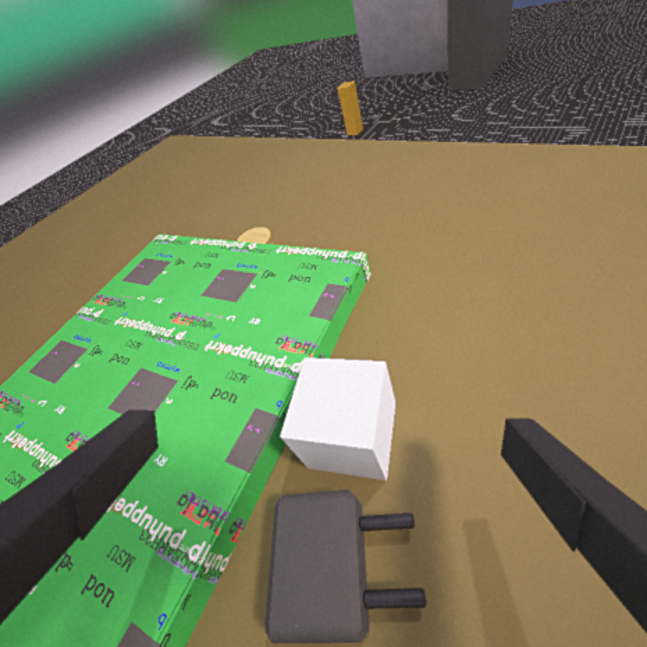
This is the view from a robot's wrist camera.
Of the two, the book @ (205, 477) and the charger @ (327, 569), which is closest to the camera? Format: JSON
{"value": "charger"}
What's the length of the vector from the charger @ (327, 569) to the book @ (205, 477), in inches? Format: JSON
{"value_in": 2.2}
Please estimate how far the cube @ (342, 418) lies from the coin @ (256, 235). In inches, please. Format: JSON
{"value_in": 6.9}
